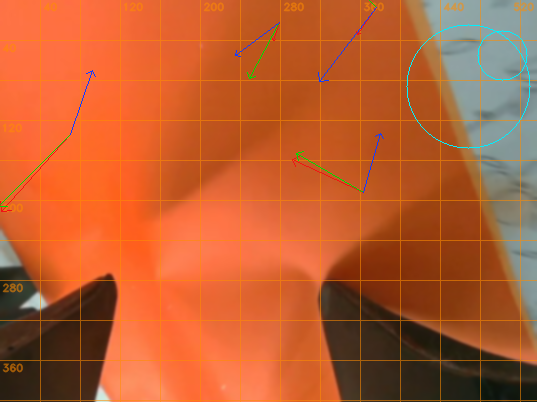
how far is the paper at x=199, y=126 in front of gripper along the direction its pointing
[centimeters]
4.3 cm
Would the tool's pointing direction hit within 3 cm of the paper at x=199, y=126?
no
